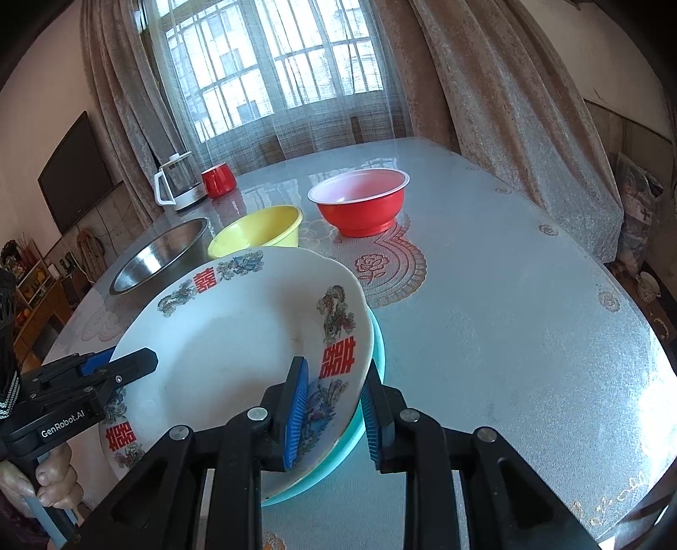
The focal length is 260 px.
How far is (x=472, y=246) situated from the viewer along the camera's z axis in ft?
0.760

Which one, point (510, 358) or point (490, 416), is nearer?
point (490, 416)

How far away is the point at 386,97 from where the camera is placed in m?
0.833

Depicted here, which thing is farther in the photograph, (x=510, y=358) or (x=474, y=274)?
(x=474, y=274)

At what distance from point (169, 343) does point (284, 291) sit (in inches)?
4.22

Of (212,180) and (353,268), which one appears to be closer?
(353,268)

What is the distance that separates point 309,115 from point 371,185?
839mm

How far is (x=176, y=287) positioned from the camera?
7.95 inches

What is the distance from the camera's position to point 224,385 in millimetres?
159

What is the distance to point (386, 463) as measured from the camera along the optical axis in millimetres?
64

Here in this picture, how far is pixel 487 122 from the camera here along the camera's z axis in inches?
23.46

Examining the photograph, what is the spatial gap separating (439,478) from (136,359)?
19.0cm

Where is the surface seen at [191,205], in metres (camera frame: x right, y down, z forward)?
(-0.438, -0.280, 0.687)

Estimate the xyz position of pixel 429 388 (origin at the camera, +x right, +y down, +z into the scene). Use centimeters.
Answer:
(5.8, 5.6, 14.2)

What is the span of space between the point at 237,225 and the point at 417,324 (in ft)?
0.834

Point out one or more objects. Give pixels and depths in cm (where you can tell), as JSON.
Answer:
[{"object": "teal plate", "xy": [359, 427]}, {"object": "table", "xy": [529, 339], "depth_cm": 14.3}]

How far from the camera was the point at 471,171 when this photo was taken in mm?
395

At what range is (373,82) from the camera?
805 millimetres
